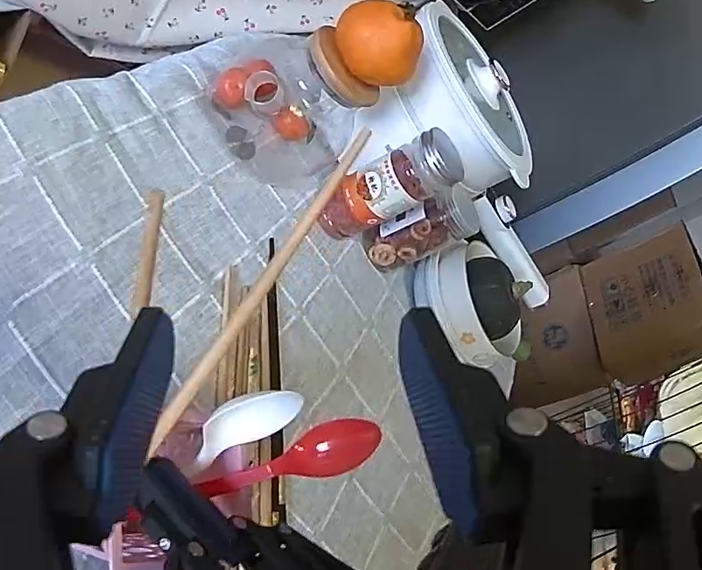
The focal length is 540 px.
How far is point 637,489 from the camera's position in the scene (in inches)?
3.09

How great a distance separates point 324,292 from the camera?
1.677ft

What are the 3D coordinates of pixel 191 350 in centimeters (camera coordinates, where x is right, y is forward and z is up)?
(-11.1, 36.8, -4.9)

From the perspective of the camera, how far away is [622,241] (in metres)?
1.252

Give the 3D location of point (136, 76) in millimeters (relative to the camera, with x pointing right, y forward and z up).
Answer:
(-180, 401, 172)

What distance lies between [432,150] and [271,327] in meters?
0.210

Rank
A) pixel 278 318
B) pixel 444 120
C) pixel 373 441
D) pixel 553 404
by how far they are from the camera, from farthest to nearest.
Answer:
1. pixel 553 404
2. pixel 444 120
3. pixel 278 318
4. pixel 373 441

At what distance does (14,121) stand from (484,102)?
0.471 m

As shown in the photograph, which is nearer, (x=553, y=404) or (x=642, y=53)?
(x=642, y=53)

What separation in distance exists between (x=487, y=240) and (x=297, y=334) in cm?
34.0

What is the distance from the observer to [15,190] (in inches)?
11.29

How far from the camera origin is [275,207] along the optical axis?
495 mm

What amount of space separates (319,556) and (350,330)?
304mm

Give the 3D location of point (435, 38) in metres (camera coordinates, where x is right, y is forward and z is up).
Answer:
(0.091, 0.499, 0.243)

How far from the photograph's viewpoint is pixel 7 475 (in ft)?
0.213

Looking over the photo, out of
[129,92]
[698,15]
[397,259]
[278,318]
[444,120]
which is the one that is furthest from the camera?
[698,15]

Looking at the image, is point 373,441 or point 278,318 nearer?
point 373,441

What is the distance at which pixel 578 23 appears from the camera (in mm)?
830

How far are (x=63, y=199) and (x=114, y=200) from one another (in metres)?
0.042

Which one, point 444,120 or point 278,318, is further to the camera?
point 444,120

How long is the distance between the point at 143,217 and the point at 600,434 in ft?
2.446

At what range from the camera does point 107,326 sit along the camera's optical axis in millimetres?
319

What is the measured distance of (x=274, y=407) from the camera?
246 millimetres
